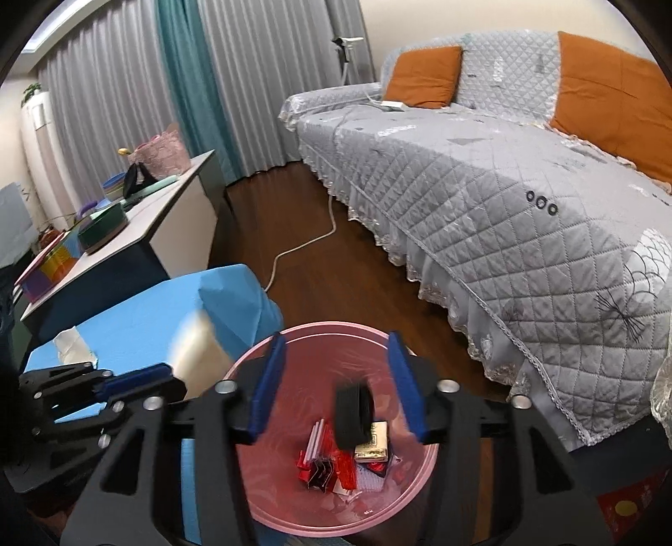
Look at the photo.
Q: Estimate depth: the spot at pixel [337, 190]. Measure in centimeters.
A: 102.4 centimeters.
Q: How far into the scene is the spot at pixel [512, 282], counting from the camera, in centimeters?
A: 30.3 centimeters.
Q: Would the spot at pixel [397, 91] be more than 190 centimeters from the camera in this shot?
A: No.
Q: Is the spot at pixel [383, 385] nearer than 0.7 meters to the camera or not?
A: Yes.
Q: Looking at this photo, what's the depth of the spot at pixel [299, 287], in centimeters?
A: 82.5 centimeters.
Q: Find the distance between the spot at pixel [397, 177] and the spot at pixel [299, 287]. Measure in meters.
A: 0.465 meters.
